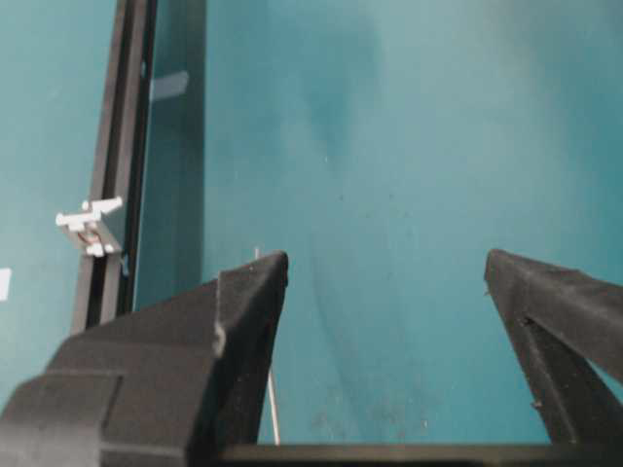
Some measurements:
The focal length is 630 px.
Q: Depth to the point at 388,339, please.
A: approx. 29.2 centimeters
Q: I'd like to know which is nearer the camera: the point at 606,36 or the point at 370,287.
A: the point at 370,287
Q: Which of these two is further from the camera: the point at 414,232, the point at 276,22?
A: the point at 276,22
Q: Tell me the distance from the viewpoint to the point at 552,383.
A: approx. 12.5 centimeters
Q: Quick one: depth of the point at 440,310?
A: approx. 29.7 centimeters
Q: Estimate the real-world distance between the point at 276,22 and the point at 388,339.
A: approx. 23.4 centimeters
